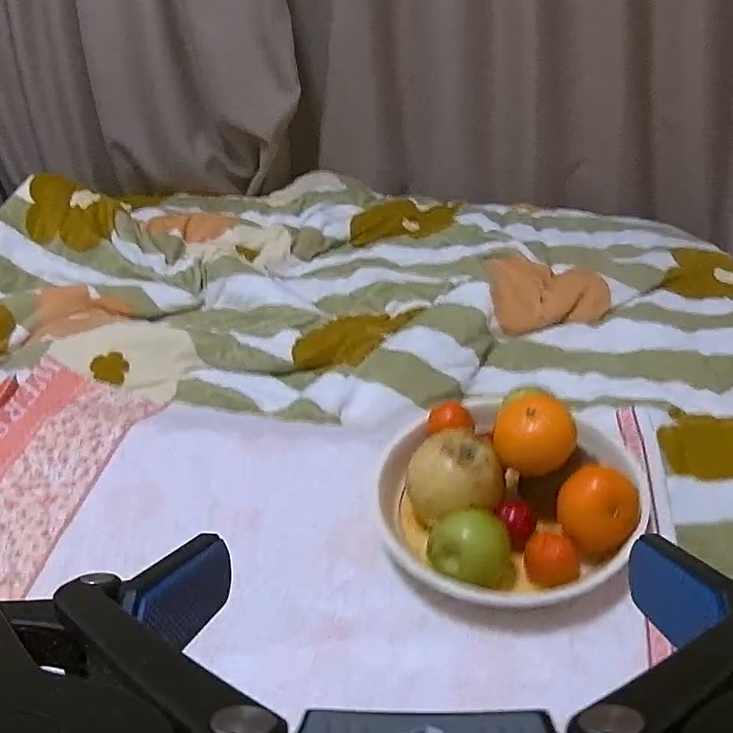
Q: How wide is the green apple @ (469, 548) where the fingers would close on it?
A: 5.3 centimeters
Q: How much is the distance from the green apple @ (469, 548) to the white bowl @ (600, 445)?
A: 15.9 centimeters
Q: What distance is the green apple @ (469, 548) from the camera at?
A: 38.1 centimeters
